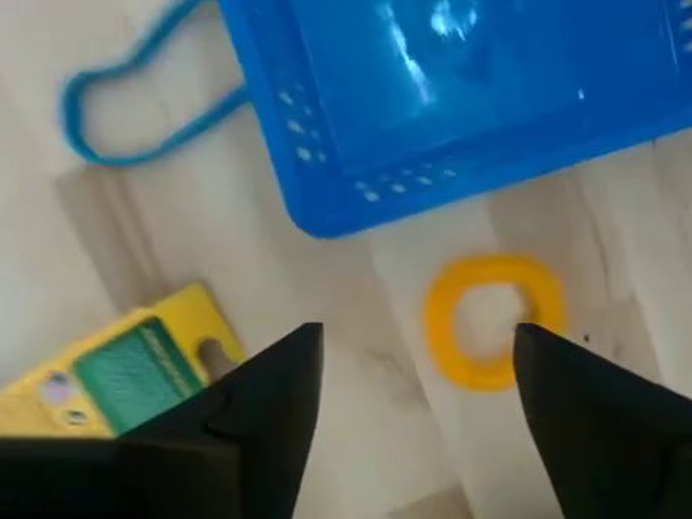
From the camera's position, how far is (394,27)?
15.5 cm

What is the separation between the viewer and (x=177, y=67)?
6.17 inches

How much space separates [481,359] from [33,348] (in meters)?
0.15

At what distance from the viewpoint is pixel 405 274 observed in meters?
0.17

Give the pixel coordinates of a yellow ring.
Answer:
(492, 339)

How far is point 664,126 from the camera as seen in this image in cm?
10.7

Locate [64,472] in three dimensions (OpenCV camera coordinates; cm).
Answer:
(-2.1, 1.6, 3.6)

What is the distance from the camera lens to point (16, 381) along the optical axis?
15.9cm

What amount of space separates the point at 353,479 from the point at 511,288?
0.09 m

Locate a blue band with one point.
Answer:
[123,89]

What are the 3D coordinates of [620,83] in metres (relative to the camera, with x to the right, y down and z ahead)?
(0.095, -0.061, 0.159)

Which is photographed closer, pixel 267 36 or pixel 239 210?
pixel 267 36

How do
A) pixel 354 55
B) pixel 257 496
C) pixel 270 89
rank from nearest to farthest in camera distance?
1. pixel 257 496
2. pixel 270 89
3. pixel 354 55

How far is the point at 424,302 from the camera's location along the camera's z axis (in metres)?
0.17

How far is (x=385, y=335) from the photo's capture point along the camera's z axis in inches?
6.75

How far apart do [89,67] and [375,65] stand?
91 mm

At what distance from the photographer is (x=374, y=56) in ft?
0.51

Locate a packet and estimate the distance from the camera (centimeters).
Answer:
(108, 379), 15.9 centimeters

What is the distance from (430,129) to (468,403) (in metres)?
0.10

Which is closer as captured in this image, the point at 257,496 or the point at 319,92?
the point at 257,496
